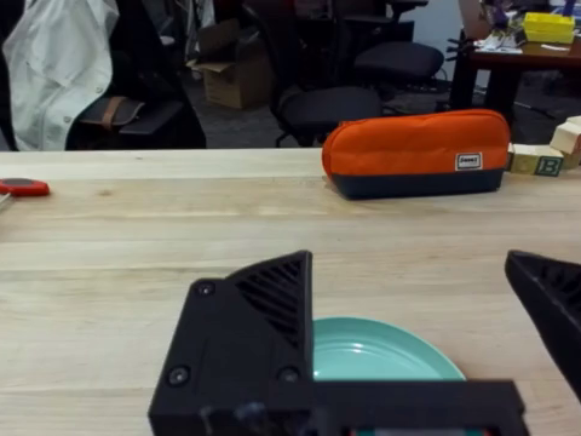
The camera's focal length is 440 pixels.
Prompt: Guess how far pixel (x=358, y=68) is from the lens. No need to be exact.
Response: 217 cm.

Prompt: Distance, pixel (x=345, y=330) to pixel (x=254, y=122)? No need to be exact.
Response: Best guess: 263 cm.

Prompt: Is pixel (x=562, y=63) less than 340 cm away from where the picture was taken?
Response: yes

